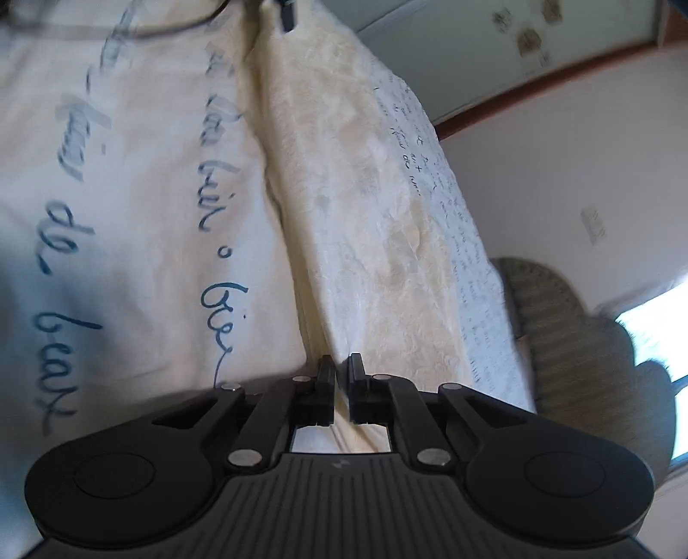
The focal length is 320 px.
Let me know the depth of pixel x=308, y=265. 138 millimeters
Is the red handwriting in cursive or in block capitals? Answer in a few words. Cursive, but it's dark blue, not red.
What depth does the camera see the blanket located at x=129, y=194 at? 94 millimeters
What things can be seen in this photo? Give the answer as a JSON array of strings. ["black gripper", "pale fabric with writing on it", "headboard with a scalloped edge", "wall", "bright window", "thin dark curved object"]
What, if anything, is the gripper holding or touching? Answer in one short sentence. The tips of its jaws are at a fold of the pale cloth and seem to be pinching it.
